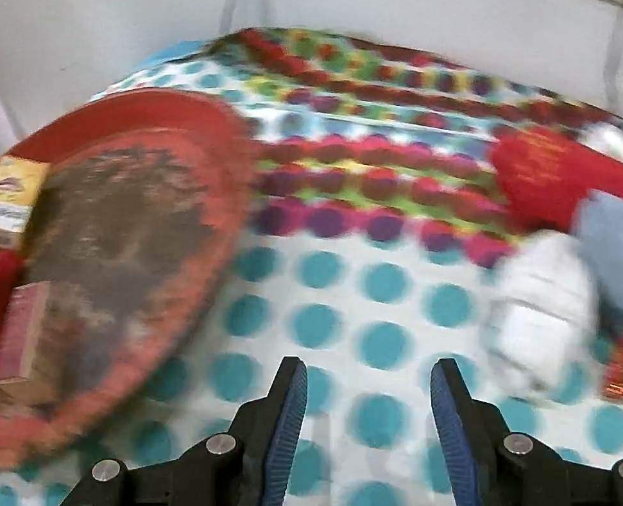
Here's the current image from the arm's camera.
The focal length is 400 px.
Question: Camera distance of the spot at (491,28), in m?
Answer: 0.282

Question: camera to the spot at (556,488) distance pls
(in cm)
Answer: 5.3

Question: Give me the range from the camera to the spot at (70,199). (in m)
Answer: 0.287

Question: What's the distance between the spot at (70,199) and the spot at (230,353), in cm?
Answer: 21.7

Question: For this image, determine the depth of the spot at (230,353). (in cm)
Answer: 18.2

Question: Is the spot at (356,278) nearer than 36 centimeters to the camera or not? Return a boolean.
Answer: true

